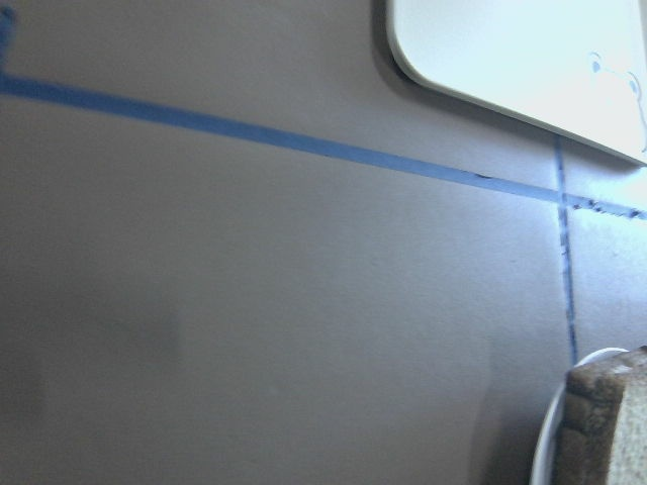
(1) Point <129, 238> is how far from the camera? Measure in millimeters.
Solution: 198 millimeters
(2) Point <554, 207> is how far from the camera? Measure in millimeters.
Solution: 376 millimeters
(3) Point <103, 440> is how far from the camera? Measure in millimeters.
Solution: 182 millimeters
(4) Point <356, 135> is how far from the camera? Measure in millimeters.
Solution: 279 millimeters
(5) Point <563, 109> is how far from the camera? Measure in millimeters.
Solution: 387 millimeters
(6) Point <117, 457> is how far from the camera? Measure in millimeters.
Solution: 184 millimeters
